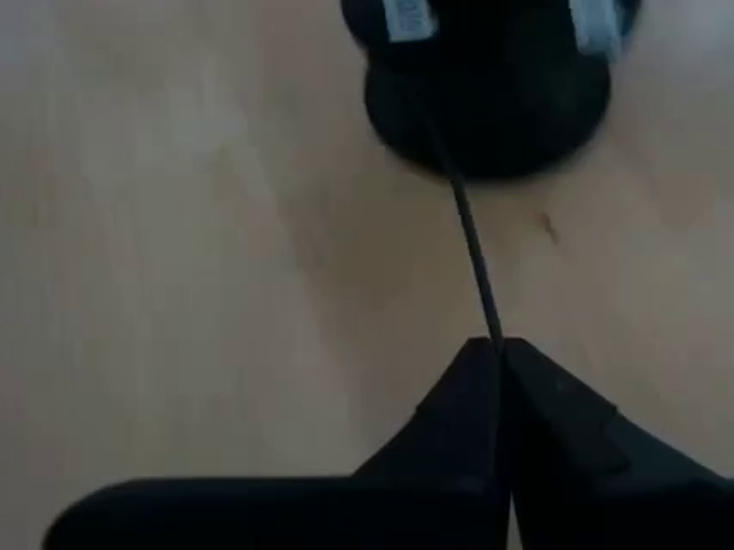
The surface at (329,213) has a depth from the camera of 14.4cm.
The camera is separated from the surface at (707,153) by 13.4cm.
From where the picture was taken, the surface at (265,263) is about 14.1cm away.
In this image, the depth of the surface at (358,201) is roughly 14.4cm.
The surface at (605,246) sits 12.8cm from the camera.
The surface at (263,289) lies at roughly 13.8cm from the camera.
From the viewpoint of this photo, the surface at (430,356) is 12.5cm away.
